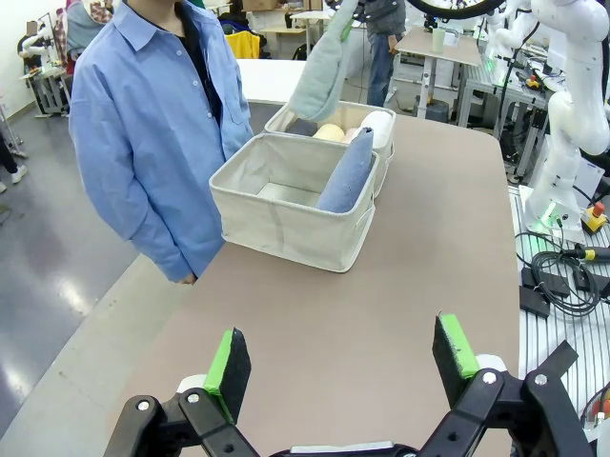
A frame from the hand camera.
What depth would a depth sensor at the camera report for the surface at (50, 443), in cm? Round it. 104 centimetres
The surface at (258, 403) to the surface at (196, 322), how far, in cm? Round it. 18 centimetres
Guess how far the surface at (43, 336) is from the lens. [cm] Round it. 147 centimetres
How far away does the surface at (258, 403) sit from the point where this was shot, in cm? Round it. 46 centimetres
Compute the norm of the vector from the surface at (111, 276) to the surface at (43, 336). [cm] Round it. 56 centimetres
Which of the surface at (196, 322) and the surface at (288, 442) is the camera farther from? the surface at (196, 322)
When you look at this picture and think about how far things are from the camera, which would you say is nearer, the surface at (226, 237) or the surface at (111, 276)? the surface at (226, 237)
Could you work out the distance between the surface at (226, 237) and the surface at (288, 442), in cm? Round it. 42 centimetres
